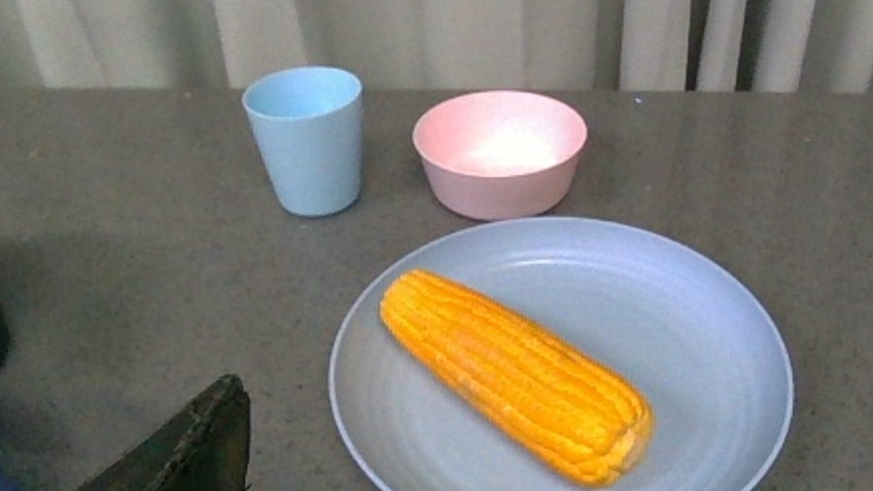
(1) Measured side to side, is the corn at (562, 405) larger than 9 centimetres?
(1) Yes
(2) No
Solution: 2
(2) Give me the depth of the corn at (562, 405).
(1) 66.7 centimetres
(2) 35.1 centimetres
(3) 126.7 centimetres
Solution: 2
